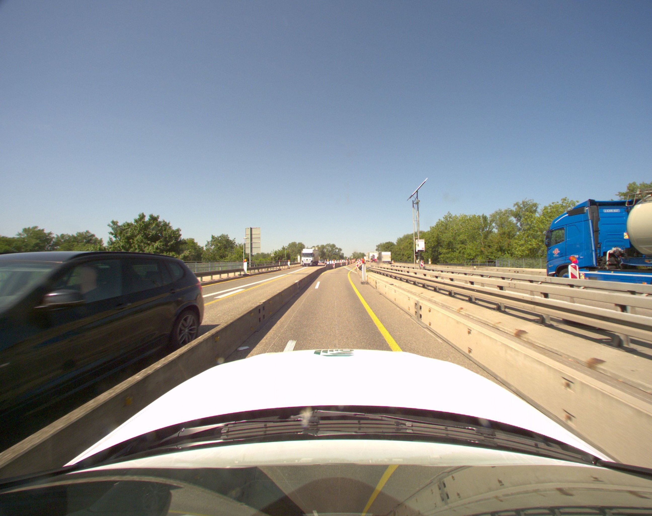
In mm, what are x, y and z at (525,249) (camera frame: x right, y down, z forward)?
(25990, -963, 32612)

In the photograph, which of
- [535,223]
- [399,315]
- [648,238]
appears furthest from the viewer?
[535,223]

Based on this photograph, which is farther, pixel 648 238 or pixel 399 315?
pixel 648 238

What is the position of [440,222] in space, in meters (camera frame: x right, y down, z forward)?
(26.65, -8.19, 59.24)

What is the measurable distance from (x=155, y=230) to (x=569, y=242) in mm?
31837

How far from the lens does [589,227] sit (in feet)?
34.3

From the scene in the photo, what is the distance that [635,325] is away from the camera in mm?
3358

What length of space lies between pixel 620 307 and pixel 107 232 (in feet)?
109

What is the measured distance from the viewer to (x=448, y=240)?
54.6 metres

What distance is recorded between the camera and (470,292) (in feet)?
24.0

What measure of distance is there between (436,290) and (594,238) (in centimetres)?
689

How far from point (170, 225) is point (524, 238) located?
4557cm

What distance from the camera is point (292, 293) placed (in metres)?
9.71

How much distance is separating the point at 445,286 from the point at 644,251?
25.0 feet

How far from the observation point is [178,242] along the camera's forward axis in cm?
2643

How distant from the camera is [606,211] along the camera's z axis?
10.1 meters

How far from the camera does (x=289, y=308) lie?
7.61 metres

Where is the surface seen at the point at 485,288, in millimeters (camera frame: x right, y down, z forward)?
(4180, 846, 6587)

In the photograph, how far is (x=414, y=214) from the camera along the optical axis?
675 inches

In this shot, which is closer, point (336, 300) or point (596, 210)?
point (336, 300)

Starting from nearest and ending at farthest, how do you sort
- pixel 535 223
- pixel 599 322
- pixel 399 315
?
1. pixel 599 322
2. pixel 399 315
3. pixel 535 223

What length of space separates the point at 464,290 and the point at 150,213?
95.9 ft
